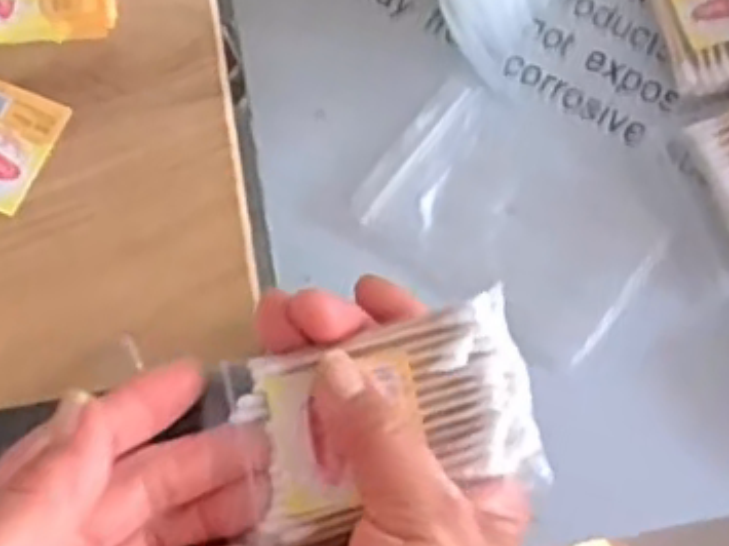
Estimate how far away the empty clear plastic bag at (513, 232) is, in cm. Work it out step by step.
Edges: (402, 130), (632, 297)
Real size: about 10.7 cm
Size in the image = sqrt((632 - 402)^2 + (297 - 130)^2) = 284 px
Focal length: about 1150 px
Distance = focal length * real size / size in the image = 1150 * 10.7 / 284 = 43.3 cm
